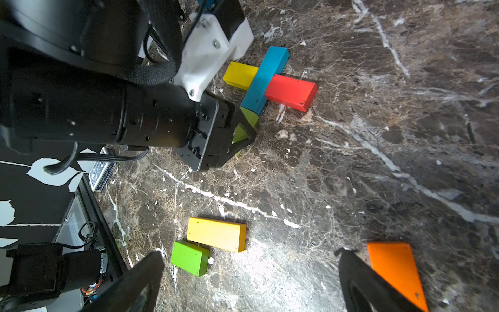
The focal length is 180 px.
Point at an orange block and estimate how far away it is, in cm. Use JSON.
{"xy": [392, 258], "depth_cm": 14.0}
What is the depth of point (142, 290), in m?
0.078
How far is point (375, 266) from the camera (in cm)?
14.4
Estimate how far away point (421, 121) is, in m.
0.159
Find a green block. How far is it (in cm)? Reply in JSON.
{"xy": [189, 256], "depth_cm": 24.4}
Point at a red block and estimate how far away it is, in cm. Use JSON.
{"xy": [293, 92], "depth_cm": 21.5}
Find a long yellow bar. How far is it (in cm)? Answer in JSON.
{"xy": [221, 234], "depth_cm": 22.5}
